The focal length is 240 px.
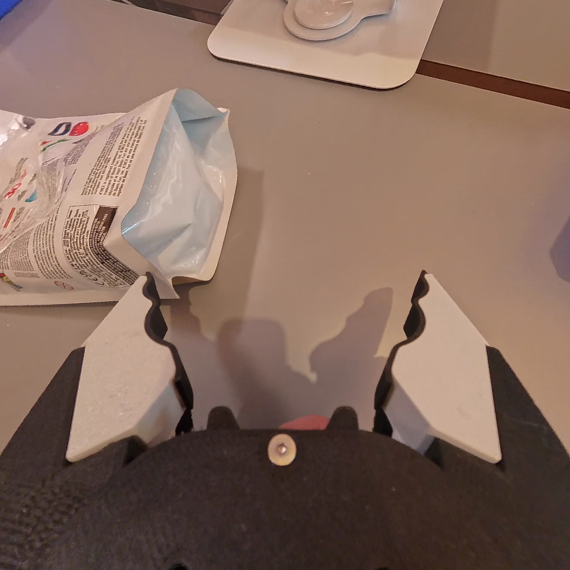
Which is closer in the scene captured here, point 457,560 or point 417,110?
point 457,560

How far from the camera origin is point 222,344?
0.177 meters

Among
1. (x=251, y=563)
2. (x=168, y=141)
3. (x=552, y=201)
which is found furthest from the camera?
(x=552, y=201)

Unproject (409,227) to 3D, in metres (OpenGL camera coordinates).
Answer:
(0.098, 0.045, -0.188)

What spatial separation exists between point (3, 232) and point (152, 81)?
8.34 inches

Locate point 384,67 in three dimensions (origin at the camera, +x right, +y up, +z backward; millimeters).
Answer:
(97, 210, -231)

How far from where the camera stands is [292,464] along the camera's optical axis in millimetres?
48

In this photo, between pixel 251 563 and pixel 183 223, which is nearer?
pixel 251 563

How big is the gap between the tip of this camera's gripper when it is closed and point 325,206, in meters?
0.077

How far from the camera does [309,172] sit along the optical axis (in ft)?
0.694

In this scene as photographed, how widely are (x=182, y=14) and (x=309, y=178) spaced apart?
11.96 inches

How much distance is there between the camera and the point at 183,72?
0.264 m

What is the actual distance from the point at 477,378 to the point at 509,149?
0.230 m

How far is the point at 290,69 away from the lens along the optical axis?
9.61 inches

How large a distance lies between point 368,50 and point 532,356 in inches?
11.94

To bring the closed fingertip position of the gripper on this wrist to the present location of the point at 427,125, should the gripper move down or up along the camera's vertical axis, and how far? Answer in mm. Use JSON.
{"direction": "up", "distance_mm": 127}

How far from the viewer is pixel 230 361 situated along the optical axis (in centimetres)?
17.3

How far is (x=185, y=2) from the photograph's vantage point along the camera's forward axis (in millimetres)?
299

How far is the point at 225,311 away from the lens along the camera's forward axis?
0.184 metres

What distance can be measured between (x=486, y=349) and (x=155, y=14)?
1.571 ft

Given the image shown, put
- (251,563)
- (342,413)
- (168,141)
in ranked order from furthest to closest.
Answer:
(168,141) → (342,413) → (251,563)

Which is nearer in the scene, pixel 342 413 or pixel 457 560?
pixel 457 560

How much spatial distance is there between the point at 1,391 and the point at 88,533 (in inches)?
9.36

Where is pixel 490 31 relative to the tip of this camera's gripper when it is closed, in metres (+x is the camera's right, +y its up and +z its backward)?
(0.202, 0.234, -0.083)

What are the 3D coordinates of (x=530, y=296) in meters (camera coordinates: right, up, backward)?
(0.169, -0.008, -0.165)

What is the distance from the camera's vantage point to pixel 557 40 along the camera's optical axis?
0.224 meters

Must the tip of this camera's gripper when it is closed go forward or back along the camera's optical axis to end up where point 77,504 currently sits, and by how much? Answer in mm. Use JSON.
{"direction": "back", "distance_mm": 107}
